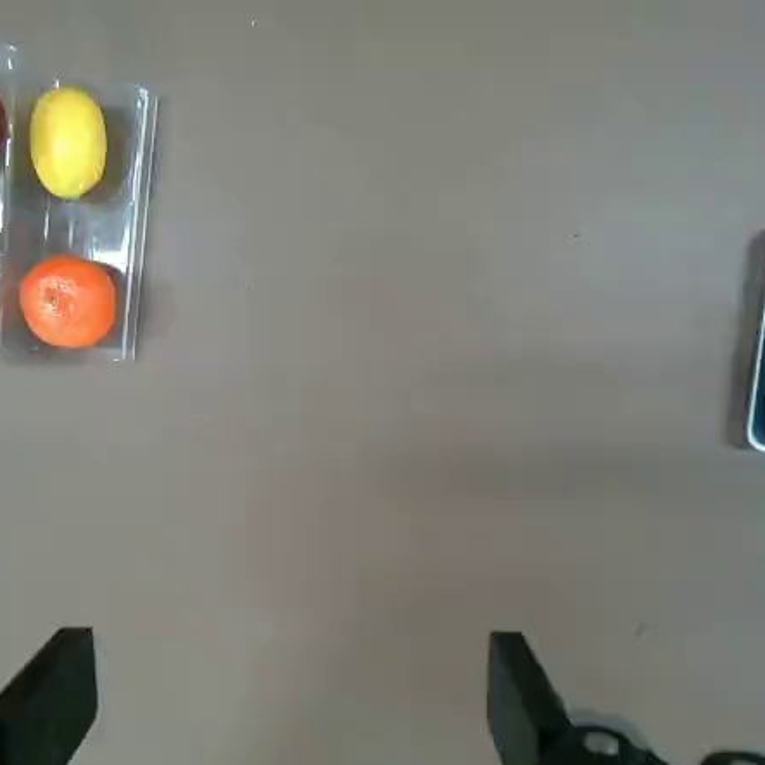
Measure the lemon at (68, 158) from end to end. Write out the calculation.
Actual size ≈ 8.0 cm
Endpoints: (68, 87), (68, 197)
Size in pixels = 197 - 87 = 110 px
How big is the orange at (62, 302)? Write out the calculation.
Actual size ≈ 7.2 cm
Endpoints: (21, 302), (116, 302)
Size in pixels = 116 - 21 = 95 px
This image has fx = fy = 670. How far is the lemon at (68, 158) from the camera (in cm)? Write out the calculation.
Depth = focal length · actual size / size in pixels = 670 · 8.0 / 110 = 48.7 cm
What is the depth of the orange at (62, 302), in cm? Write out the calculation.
Depth = focal length · actual size / size in pixels = 670 · 7.2 / 95 = 50.8 cm
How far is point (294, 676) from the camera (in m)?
0.678
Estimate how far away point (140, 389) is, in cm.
62.5
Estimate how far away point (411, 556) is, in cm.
65.7
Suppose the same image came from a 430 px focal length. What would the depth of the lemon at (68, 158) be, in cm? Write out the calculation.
Depth = focal length · actual size / size in pixels = 430 · 8.0 / 110 = 31.3 cm
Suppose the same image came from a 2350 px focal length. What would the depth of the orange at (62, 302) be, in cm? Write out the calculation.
Depth = focal length · actual size / size in pixels = 2350 · 7.2 / 95 = 178.1 cm
